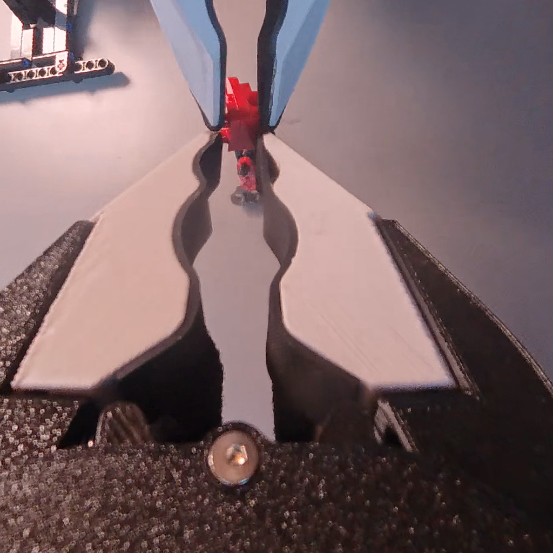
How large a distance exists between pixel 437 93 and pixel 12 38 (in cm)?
25.2

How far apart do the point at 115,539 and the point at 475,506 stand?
39mm

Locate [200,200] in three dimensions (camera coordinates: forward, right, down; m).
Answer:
(0.101, -0.018, -0.020)

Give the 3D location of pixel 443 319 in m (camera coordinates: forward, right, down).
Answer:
(0.080, 0.028, 0.006)

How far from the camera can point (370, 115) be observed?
0.668 feet

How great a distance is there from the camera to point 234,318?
0.21 metres

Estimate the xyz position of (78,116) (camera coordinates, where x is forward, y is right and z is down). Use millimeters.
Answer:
(234, -118, -96)

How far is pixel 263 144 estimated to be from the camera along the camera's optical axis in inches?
4.81

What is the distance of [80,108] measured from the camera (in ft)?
0.77

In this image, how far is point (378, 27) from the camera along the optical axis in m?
0.20

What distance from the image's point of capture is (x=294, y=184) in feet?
0.35

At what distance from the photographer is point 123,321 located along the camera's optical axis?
75 mm

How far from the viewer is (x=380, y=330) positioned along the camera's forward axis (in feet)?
0.25

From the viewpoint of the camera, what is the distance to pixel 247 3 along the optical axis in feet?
0.72
